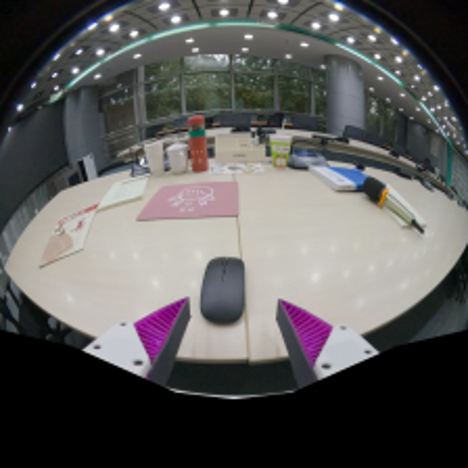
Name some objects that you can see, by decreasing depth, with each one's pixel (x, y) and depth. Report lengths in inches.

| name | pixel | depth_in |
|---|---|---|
| white mug | [178, 153] | 24.4 |
| green and white cup | [278, 145] | 24.0 |
| white mug | [153, 151] | 23.7 |
| blue book | [356, 176] | 23.0 |
| red bottle | [195, 124] | 22.3 |
| pink mouse pad | [209, 199] | 18.9 |
| black computer mouse | [222, 291] | 8.7 |

